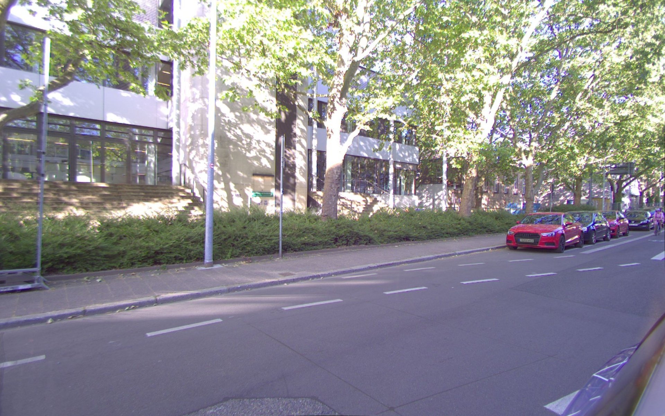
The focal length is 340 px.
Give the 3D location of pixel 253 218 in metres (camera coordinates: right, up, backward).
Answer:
(-2.30, -0.44, -10.52)

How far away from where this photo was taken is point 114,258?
7.14 metres

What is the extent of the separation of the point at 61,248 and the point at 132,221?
1852mm

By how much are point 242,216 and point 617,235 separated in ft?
67.1

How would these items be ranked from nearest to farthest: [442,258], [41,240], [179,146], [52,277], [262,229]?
[41,240] → [52,277] → [262,229] → [442,258] → [179,146]

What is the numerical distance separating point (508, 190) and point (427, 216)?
1832 inches

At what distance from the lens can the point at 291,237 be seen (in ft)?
32.4

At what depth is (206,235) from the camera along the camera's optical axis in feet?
26.0

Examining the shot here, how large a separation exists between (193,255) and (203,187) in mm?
9063

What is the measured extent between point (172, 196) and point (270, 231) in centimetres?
753

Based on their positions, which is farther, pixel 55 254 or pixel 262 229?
pixel 262 229

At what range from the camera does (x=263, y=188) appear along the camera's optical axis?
1811 cm

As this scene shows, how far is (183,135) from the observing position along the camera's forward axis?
17171mm

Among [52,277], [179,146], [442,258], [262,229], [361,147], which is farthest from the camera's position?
[361,147]

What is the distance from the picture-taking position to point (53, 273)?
254 inches

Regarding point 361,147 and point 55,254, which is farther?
point 361,147

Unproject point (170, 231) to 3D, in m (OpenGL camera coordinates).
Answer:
(-3.90, -0.64, -8.52)

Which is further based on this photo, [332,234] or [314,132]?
[314,132]

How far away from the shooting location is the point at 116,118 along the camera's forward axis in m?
18.0

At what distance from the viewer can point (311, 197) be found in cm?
2107

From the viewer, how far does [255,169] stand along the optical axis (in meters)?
17.8

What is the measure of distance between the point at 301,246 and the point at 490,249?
748cm

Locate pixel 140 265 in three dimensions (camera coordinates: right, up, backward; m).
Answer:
(-3.98, -1.25, -7.31)
